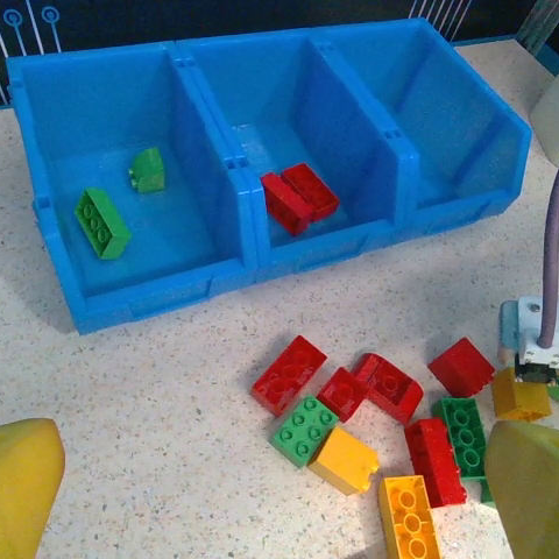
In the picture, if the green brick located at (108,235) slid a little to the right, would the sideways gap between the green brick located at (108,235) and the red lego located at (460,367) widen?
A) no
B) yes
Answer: A
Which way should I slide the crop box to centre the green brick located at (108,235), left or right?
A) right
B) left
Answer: B
